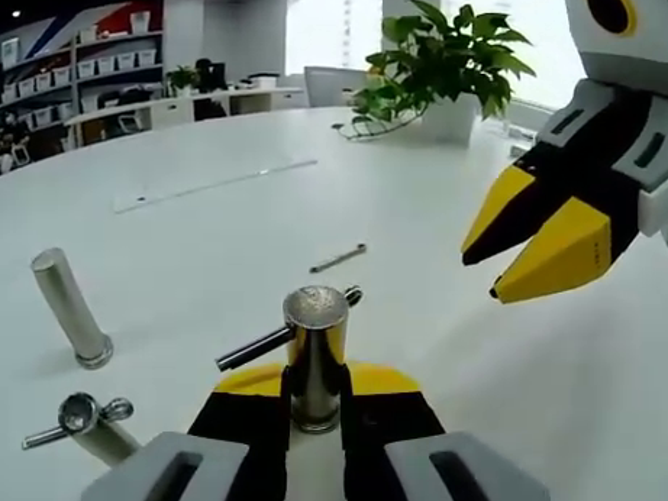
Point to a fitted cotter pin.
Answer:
[260,345]

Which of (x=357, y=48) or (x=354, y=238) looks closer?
(x=354, y=238)

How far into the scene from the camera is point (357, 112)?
1.966 ft

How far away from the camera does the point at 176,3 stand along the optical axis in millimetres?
3307

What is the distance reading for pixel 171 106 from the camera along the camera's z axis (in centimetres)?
220.3

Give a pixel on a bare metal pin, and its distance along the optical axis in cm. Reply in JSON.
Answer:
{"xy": [68, 307], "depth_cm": 10.3}

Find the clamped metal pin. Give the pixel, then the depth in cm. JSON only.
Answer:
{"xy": [316, 338], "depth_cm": 8.8}

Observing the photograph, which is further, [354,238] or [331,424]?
[354,238]

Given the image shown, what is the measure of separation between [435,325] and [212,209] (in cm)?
23.5

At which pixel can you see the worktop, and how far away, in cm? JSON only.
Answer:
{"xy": [189, 225], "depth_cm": 26.0}

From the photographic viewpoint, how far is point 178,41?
3.653 meters

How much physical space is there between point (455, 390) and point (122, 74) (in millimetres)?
5258

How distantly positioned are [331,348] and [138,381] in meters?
0.106

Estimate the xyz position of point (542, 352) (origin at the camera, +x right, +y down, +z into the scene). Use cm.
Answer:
(13.0, 6.5, 15.1)

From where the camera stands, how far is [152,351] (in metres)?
0.140

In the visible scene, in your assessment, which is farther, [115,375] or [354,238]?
[354,238]

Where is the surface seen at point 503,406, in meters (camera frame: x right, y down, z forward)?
(0.086, 0.079, 0.123)

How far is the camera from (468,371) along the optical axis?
0.473 ft

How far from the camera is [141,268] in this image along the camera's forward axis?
19.9 cm

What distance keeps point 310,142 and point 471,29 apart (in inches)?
19.34

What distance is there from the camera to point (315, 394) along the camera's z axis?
105 millimetres
